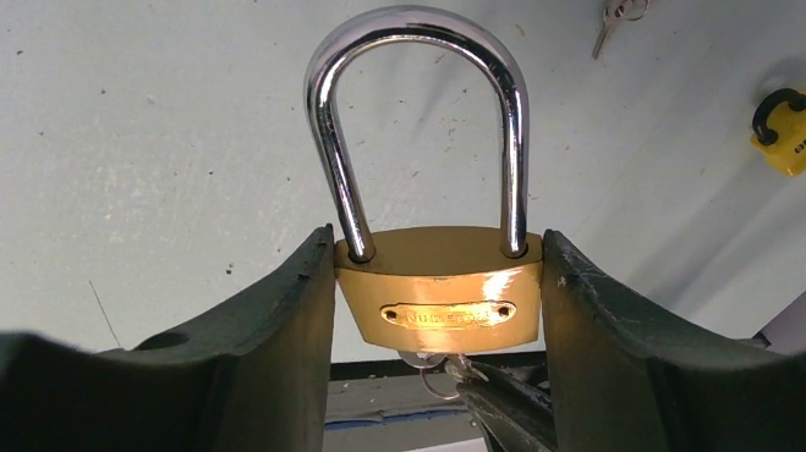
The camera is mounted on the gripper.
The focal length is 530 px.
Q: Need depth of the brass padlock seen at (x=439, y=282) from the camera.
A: Roughly 13.6 centimeters from the viewpoint.
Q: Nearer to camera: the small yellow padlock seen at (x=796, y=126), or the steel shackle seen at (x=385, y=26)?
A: Going with the steel shackle.
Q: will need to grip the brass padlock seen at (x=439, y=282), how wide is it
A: About 4.7 centimeters, judging by the image.
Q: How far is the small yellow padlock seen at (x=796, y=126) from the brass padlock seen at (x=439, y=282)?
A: 28.7 centimeters
